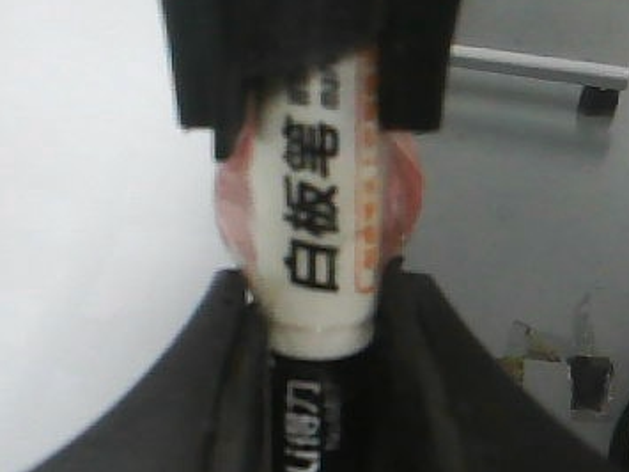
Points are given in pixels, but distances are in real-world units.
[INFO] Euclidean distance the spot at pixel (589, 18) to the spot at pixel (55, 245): 1.130 meters
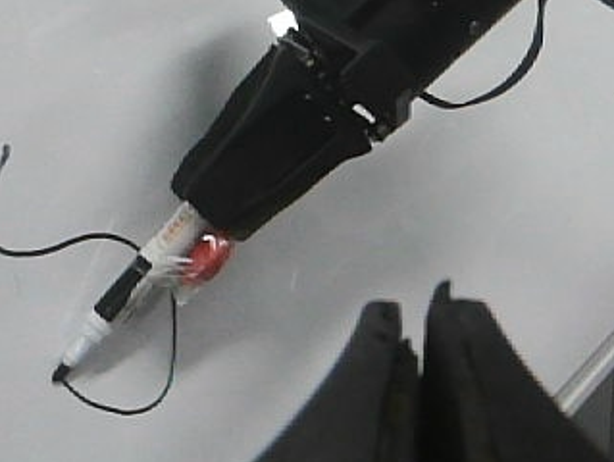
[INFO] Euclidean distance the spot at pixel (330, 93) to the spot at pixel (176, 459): 0.177 meters
